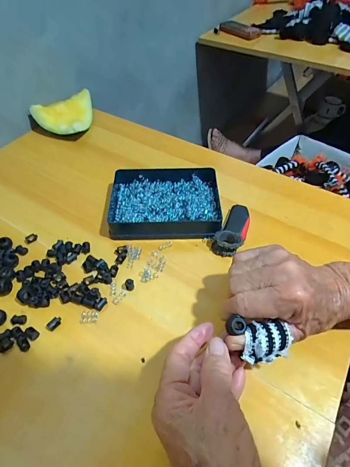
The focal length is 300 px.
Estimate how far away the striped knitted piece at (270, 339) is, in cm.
25.0
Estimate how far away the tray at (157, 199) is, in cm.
40.9
